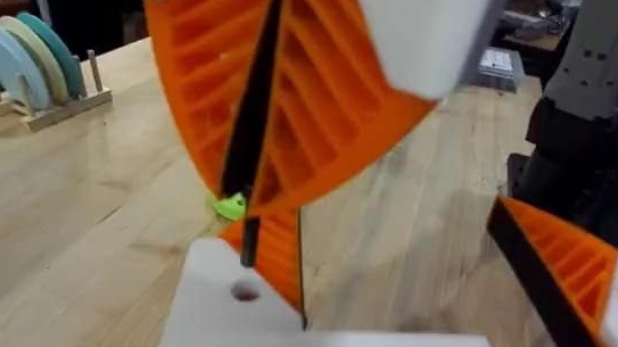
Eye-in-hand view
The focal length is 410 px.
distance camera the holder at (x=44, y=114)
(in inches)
Depth: 20.7 inches.
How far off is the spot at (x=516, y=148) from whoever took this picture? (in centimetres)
61.0 centimetres from the camera.
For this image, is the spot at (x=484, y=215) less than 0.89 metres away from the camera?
yes
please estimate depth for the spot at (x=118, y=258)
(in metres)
The depth is 0.361 metres.
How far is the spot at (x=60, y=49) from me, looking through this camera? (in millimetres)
Roughly 522 millimetres from the viewpoint.
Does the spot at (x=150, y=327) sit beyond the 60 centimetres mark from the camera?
no
